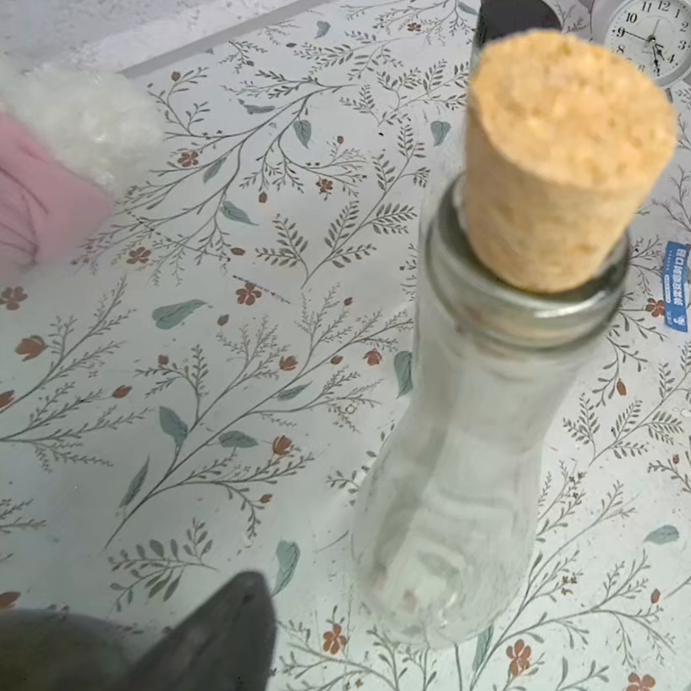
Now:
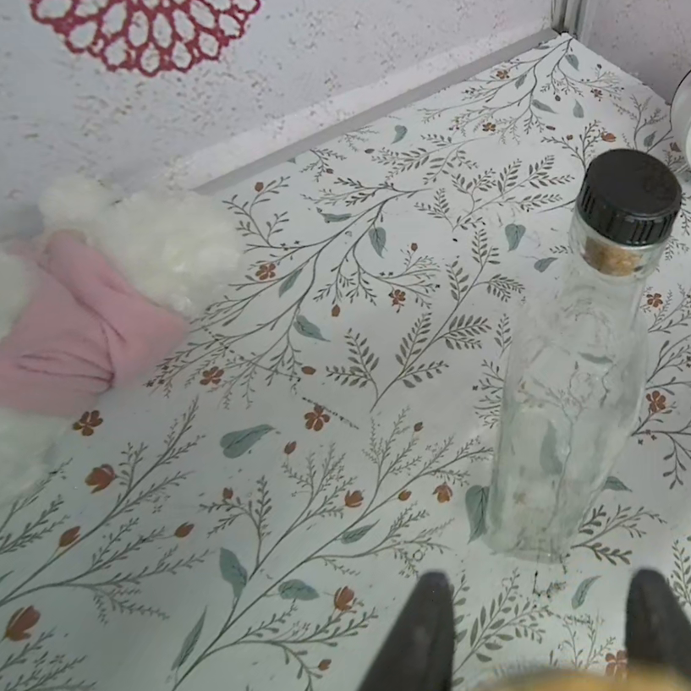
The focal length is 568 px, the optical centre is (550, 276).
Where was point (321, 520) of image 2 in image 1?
[257, 381]
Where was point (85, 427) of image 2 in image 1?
[10, 302]
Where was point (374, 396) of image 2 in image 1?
[304, 274]
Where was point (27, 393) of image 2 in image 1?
out of view
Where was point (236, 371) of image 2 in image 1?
[164, 252]
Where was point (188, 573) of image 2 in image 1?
[129, 428]
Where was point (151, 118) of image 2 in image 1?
out of view
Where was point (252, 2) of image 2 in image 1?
out of view
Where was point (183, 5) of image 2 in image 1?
out of view
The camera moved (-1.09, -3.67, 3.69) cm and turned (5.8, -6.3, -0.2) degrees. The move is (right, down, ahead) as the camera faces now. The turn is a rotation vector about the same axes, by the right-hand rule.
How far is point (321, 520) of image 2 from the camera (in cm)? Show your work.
Same point in image 1: (257, 381)
Lens distortion: small, but non-square pixels can throw off triangulation
Depth ≈ 34.4 cm
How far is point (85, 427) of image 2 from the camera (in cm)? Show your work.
Same point in image 1: (10, 302)
Lens distortion: small, but non-square pixels can throw off triangulation
Depth ≈ 35.6 cm
